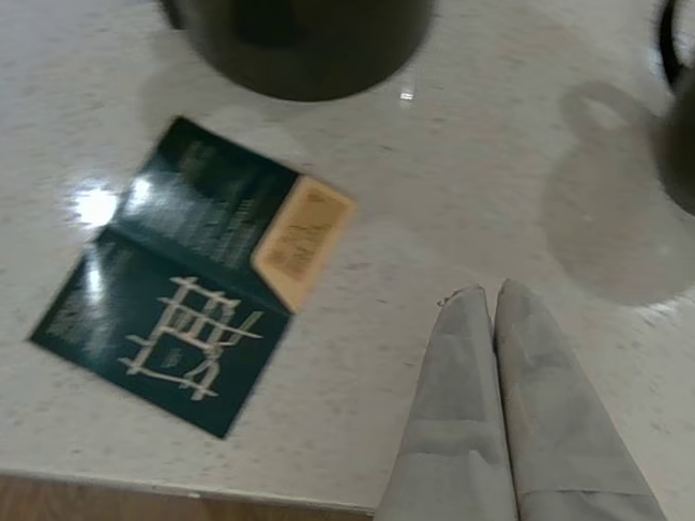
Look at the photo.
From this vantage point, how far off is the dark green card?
32.3 cm.
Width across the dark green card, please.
9.7 cm.
